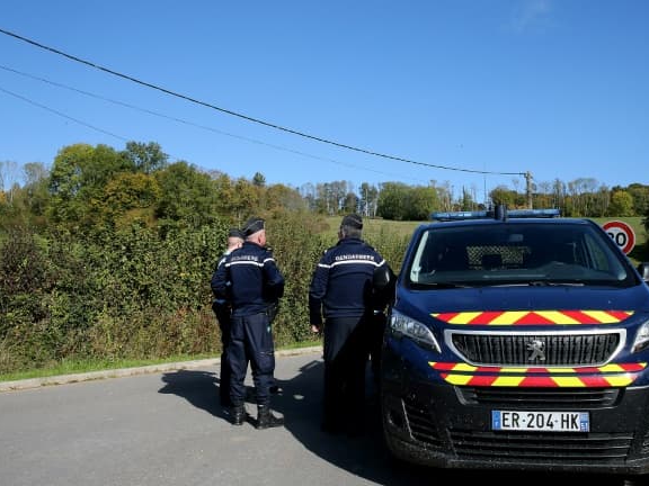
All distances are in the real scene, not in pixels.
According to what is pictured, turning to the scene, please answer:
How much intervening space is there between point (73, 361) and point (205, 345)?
2800 millimetres

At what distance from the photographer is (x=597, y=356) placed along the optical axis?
4.11 m

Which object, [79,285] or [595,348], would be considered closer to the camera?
[595,348]

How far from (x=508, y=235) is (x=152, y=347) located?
831 cm

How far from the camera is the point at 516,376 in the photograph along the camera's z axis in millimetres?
4102

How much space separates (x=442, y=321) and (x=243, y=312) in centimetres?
263

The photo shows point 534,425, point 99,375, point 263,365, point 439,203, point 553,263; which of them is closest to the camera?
point 534,425

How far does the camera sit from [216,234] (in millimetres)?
14040

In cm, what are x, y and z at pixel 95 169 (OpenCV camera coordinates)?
(-2658, -856, 7855)

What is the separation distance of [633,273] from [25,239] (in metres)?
9.66

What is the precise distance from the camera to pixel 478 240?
232 inches

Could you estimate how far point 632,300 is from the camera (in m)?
4.47

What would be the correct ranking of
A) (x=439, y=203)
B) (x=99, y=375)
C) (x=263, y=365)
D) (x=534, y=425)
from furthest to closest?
1. (x=439, y=203)
2. (x=99, y=375)
3. (x=263, y=365)
4. (x=534, y=425)

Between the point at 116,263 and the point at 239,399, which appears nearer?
the point at 239,399

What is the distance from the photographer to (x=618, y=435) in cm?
399

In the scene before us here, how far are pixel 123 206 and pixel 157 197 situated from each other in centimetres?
406

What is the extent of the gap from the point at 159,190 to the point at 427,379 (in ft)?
242

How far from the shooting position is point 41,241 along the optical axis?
37.9 ft

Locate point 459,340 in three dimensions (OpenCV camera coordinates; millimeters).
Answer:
(866, 627, 4308)

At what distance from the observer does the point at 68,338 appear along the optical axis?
11.4 m

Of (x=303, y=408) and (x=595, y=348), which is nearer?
(x=595, y=348)

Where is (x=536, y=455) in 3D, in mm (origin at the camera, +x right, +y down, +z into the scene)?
(1295, 1295, 4076)

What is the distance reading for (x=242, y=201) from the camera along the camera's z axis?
241 feet
